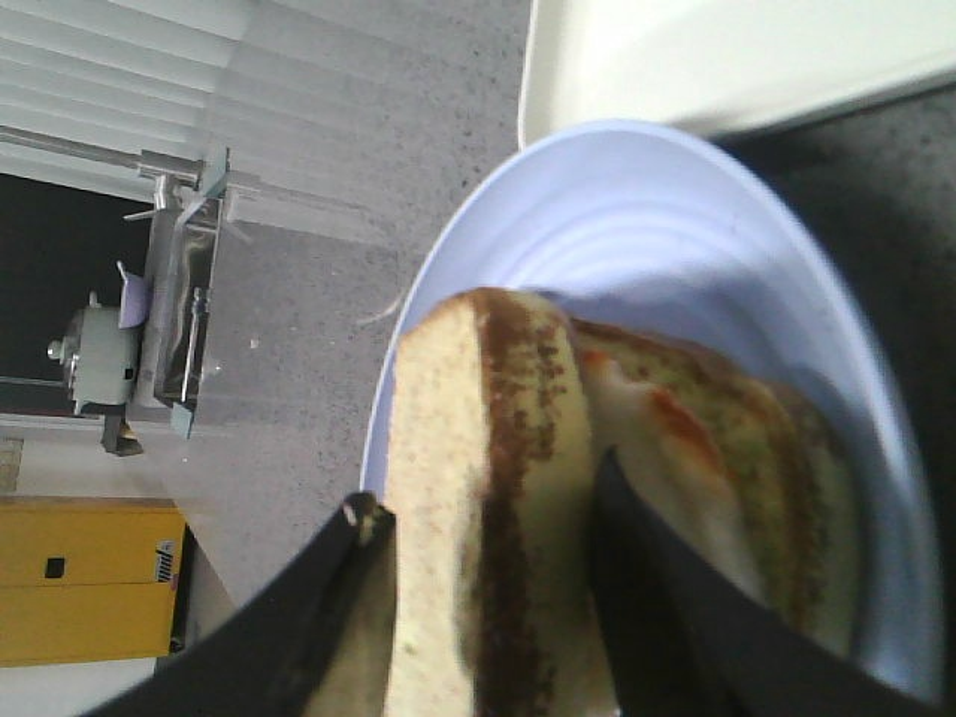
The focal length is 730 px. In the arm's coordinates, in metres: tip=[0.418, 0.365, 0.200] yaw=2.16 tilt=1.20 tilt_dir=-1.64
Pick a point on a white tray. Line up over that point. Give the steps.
White tray: at (708, 67)
Going straight down, the gripper lands at: (488, 541)
Gap right in the image ≈ 0.004 m
Gap up in the image ≈ 0.100 m
Image right, in the arm's axes = (cos(yaw), sin(yaw)) = (cos(2.16), sin(2.16)) = (-0.556, 0.831)
Image up, in the arm's axes = (-sin(yaw), cos(yaw)) = (-0.831, -0.556)
Move = gap right × image right + gap up × image up = 0.004 × (-0.556, 0.831) + 0.100 × (-0.831, -0.556) = (-0.085, -0.052) m
Target = tip + move = (0.418, 0.365) + (-0.085, -0.052) = (0.333, 0.313) m
Distance to move = √((-0.085)² + (-0.052)²) = 0.100 m
Lined up before moving (within 0.02 m)? 0.100 ≥ 0.02, so no
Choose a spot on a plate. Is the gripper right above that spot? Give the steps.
Plate: at (629, 220)
Going straight down, the gripper lands at: (488, 541)
Gap right in the image ≈ -0.023 m (measured parallel to the ground, though from here the point appears right of the landing spot)
Gap up in the image ≈ 0.075 m
Image right, in the arm's axes = (cos(yaw), sin(yaw)) = (cos(2.16), sin(2.16)) = (-0.556, 0.831)
Image up, in the arm's axes = (-sin(yaw), cos(yaw)) = (-0.831, -0.556)
Move = gap right × image right + gap up × image up = -0.023 × (-0.556, 0.831) + 0.075 × (-0.831, -0.556) = (-0.050, -0.061) m
Target = tip + move = (0.418, 0.365) + (-0.050, -0.061) = (0.368, 0.304) m
Distance to move = √((-0.050)² + (-0.061)²) = 0.079 m
Lined up (within 0.02 m)? 0.079 ≥ 0.02, so no
